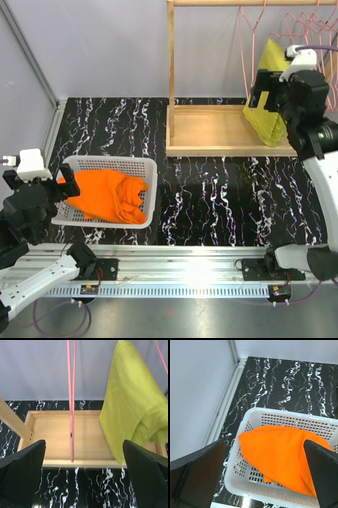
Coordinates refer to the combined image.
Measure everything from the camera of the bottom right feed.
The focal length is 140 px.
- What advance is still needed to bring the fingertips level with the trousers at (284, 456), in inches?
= 3.7
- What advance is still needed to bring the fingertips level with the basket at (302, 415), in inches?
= 8.8
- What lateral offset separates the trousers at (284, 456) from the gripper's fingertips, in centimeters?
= right by 4.8
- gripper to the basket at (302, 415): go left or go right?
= right
